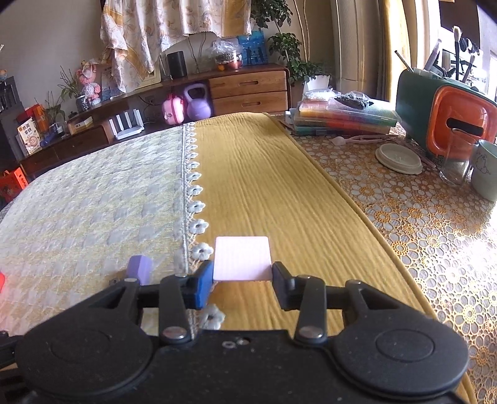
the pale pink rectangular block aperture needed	36 mm
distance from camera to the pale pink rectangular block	146 mm
